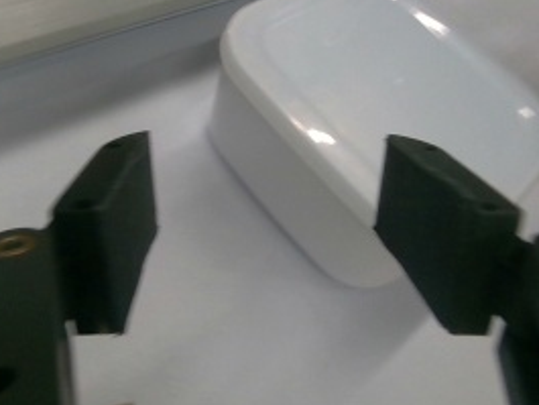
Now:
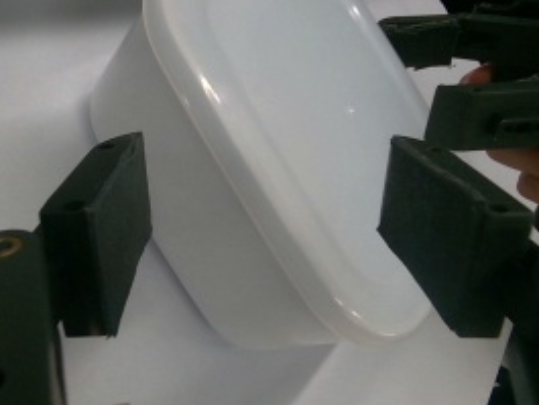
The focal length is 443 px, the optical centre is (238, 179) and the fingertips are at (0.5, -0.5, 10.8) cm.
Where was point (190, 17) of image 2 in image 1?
[253, 49]
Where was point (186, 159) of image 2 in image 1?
[276, 151]
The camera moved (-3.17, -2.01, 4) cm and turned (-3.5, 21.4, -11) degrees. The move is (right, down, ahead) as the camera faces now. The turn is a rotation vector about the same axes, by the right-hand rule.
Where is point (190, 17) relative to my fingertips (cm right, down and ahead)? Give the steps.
Match in image 1: (253, 49)
Lens distortion: small
With the camera's turn undone = (253, 49) rotated by (3.5, -21.4, 11) degrees = (111, 1)
Shift in x = 111 - 190 = -79 px
Pixels from centre = 111 - 238 = -127 px
Depth = (focal length * move right - pixels from centre * move ahead) / shift = (443 * (-3.17) - (-127) * 4) / (-79) = (-1404.31 - (-508)) / (-79) = -896.31 / (-79) = 11.3 cm
Right of the camera = (x - centre x) * depth / focal length = (190 - 238) * 11.3 / 443 = -1.2 cm
Down from the camera = (y - centre y) * depth / focal length = (17 - 179) * 11.3 / 443 = -4.1 cm
Offset = (right, down, depth) - fingertips = (-1.2, -4.1, 11.3) - (0.5, -0.5, 10.8) = (-1.7, -3.6, 0.5) cm
Would closing now pinch that exact spot? no
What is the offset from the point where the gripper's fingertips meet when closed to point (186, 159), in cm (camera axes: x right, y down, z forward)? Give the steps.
Match in image 1: (276, 151)
Lens distortion: small
With the camera's turn undone = (276, 151) rotated by (3.5, -21.4, 11) degrees = (115, 114)
Shift in x = 115 - 186 = -71 px
Pixels from centre = 115 - 238 = -123 px
Depth = (focal length * move right - pixels from centre * move ahead) / shift = (443 * (-3.17) - (-123) * 4) / (-71) = (-1404.31 - (-492)) / (-71) = -912.31 / (-71) = 12.8 cm
Right of the camera = (x - centre x) * depth / focal length = (186 - 238) * 12.8 / 443 = -1.5 cm
Down from the camera = (y - centre y) * depth / focal length = (159 - 179) * 12.8 / 443 = -0.6 cm
Offset = (right, down, depth) - fingertips = (-1.5, -0.6, 12.8) - (0.5, -0.5, 10.8) = (-2.0, -0.1, 2.0) cm
Would closing now pinch that exact spot? no
